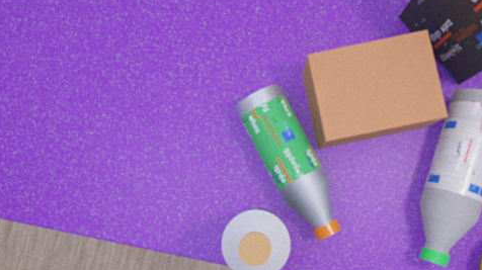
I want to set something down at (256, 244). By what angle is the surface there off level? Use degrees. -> 0 deg.
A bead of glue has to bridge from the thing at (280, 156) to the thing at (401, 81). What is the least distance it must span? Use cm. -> 0.9 centimeters.
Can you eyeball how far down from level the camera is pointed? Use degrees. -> 82 deg.
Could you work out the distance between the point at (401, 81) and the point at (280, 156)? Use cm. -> 15.0 centimeters.
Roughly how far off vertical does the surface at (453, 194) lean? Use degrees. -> 70 deg.
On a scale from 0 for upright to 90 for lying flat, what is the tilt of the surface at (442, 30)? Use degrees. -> 0 deg.
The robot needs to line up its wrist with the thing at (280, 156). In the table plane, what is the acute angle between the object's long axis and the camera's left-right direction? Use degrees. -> 63 deg.
